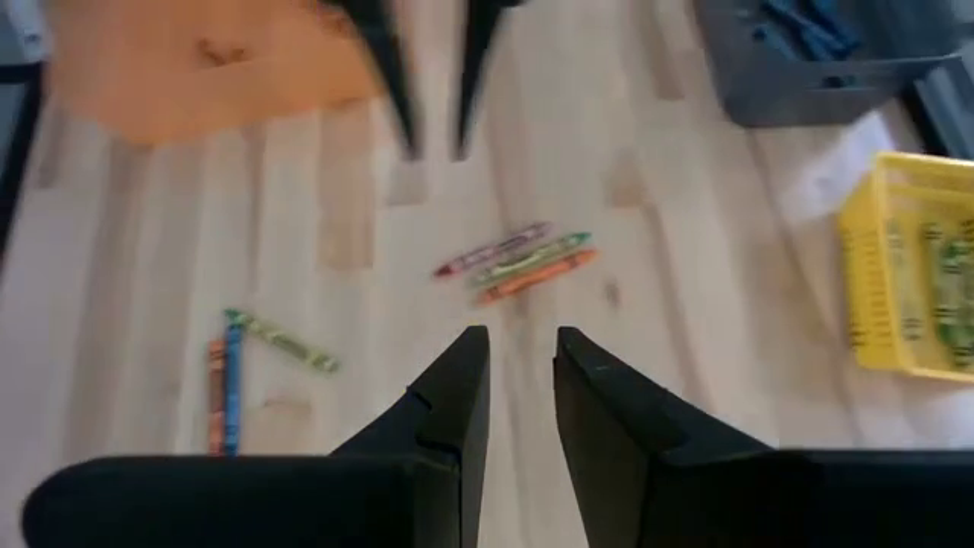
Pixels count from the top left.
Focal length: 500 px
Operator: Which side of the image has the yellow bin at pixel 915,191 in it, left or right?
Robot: right
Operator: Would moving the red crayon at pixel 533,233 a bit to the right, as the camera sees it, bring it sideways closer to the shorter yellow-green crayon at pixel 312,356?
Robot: no
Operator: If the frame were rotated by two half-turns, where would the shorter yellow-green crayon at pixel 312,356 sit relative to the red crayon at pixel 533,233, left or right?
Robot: left
